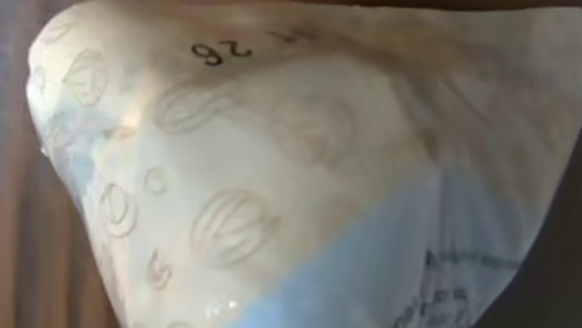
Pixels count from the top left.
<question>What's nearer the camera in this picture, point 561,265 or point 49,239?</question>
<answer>point 49,239</answer>
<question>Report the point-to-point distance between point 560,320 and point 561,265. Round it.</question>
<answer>approximately 0.02 metres</answer>
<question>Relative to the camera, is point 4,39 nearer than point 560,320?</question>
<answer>yes</answer>
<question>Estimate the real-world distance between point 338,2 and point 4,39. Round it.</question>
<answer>approximately 0.07 metres</answer>
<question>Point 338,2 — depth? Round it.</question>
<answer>approximately 0.12 metres</answer>
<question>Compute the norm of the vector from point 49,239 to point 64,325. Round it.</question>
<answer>approximately 0.02 metres</answer>
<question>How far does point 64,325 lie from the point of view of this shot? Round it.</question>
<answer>approximately 0.12 metres</answer>
